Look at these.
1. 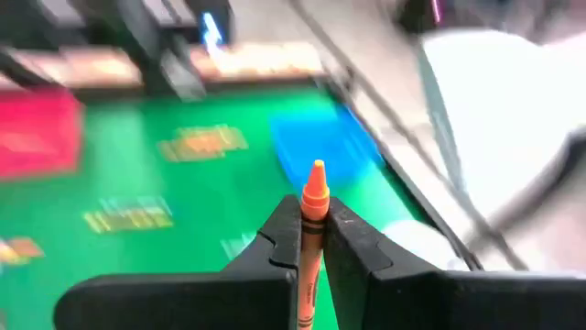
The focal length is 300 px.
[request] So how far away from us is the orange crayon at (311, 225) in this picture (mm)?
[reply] The orange crayon at (311, 225) sits about 93mm away.
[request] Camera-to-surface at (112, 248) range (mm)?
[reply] It's about 354mm away.
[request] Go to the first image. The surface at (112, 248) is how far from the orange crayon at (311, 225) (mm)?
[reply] Somewhere around 352mm.
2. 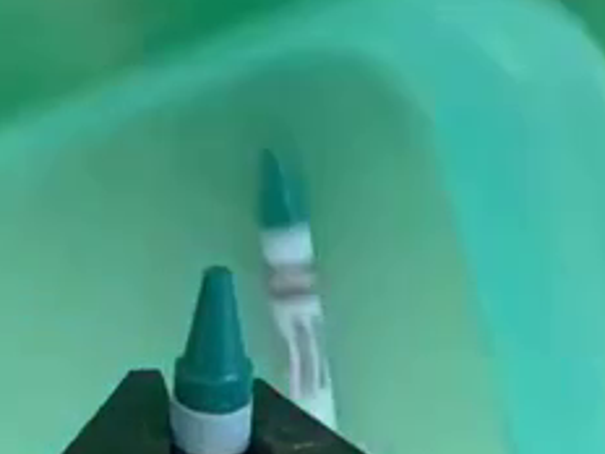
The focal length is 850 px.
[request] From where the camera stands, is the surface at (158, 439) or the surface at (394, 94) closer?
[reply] The surface at (158, 439) is the nearer one.
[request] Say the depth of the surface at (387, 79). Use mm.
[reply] Roughly 146mm from the viewpoint.
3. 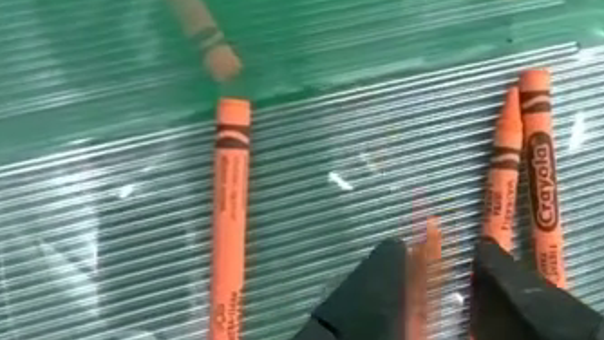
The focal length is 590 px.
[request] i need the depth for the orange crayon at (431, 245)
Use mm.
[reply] About 168mm.
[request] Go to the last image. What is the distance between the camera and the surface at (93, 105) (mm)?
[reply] I'd say 167mm.
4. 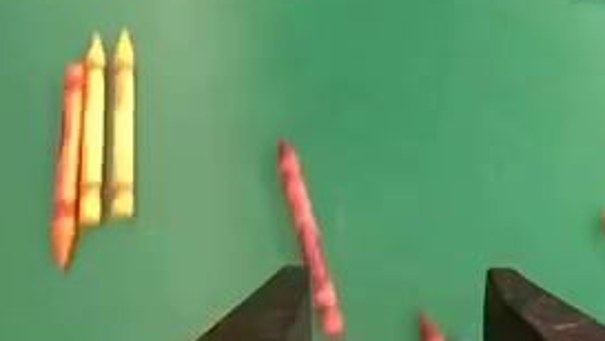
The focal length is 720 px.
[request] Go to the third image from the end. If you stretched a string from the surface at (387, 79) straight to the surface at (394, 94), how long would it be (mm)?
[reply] Around 3mm, point to point.
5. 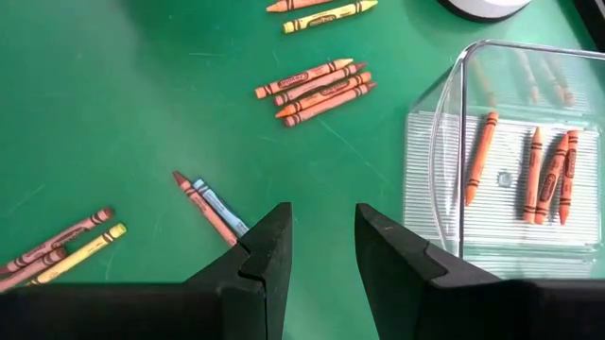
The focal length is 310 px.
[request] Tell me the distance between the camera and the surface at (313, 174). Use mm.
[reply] 269mm or so.
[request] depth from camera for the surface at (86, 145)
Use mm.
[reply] Approximately 248mm.
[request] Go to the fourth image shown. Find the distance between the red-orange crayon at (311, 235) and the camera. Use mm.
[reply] Looks like 297mm.
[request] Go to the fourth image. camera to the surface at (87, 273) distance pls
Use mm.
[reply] It's 292mm away.
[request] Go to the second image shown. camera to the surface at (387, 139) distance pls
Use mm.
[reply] 149mm from the camera.
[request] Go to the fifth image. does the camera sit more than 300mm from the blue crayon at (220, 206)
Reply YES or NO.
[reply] NO
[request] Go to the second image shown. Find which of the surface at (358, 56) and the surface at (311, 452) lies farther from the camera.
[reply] My answer is the surface at (358, 56).
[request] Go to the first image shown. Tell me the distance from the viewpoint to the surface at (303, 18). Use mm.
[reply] I'd estimate 3203mm.
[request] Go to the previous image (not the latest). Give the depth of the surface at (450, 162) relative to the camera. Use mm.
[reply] Around 320mm.
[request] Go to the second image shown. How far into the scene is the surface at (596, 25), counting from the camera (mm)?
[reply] Its depth is about 147mm.
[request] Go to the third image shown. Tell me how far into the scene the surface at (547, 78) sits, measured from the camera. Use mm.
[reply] About 170mm.
